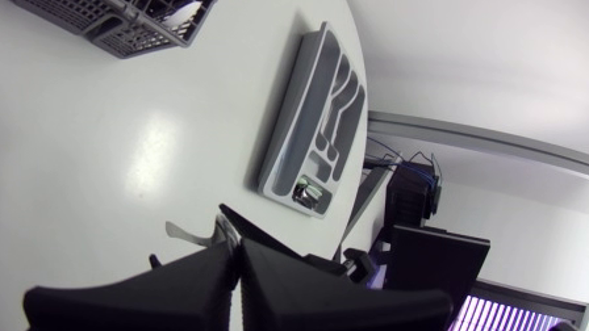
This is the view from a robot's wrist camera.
Can you tell how far the grey drawer organizer located at (316, 121) is from the camera? (Unit: meters) Reply in plain English. The camera sees the grey drawer organizer located at (316, 121) at a depth of 0.581 m.
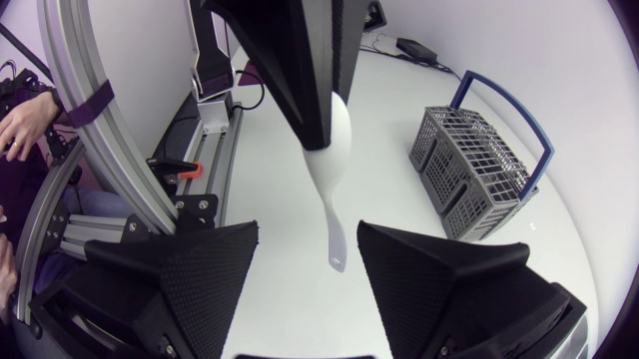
Can you tell how far the point at (425, 217) is from the camera? (Unit: meters) Reply in plain English. The camera sees the point at (425, 217) at a depth of 0.338 m.
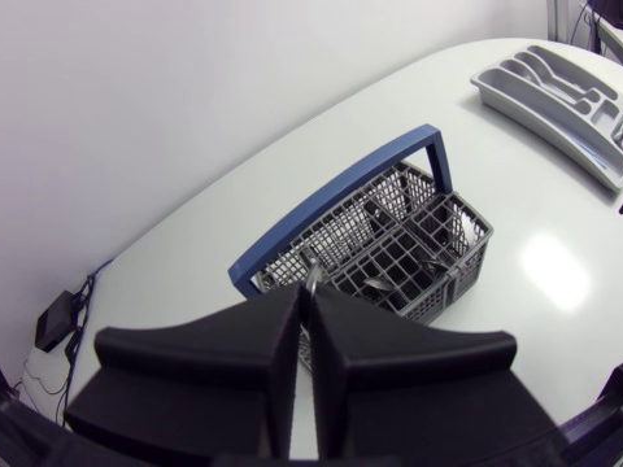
Can you tell how far the point at (86, 359) is from the camera? (Unit: meters) Reply in plain English. The camera sees the point at (86, 359) at a depth of 0.521 m.
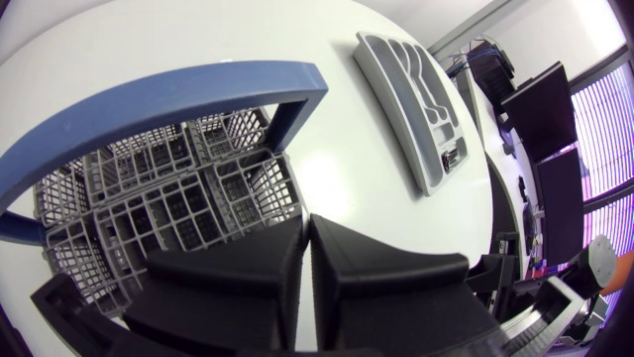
Can you tell how far the point at (222, 47) is from the camera? (Unit: meters) Reply in plain English. The camera sees the point at (222, 47) at a depth of 0.315 m.
